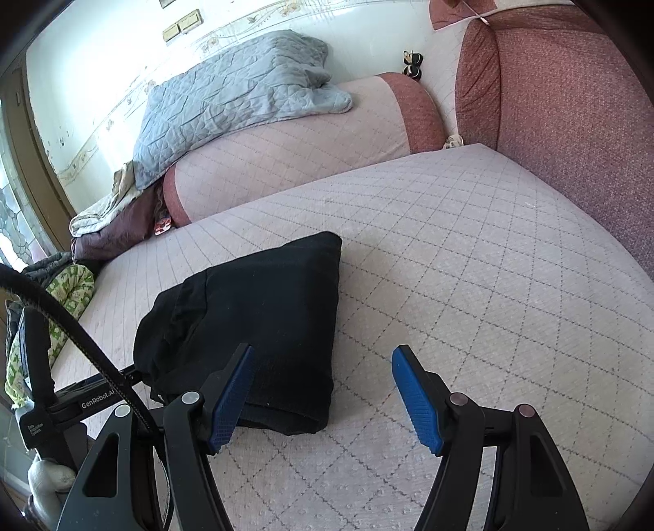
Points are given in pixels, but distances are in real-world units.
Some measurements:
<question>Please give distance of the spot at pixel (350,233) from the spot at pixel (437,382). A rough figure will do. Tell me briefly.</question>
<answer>About 10in apart.</answer>
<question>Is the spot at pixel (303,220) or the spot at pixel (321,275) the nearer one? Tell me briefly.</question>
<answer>the spot at pixel (321,275)</answer>
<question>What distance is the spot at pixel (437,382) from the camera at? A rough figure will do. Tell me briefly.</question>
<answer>Roughly 3in.</answer>
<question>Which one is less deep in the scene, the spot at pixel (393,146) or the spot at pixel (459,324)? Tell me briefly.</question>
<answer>Looks like the spot at pixel (459,324).</answer>
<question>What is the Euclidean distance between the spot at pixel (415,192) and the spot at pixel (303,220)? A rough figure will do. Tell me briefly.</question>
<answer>Just about 7in.</answer>
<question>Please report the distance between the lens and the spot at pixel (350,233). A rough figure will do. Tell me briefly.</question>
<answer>Somewhere near 13in.</answer>
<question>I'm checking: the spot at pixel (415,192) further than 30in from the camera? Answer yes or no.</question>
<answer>no</answer>
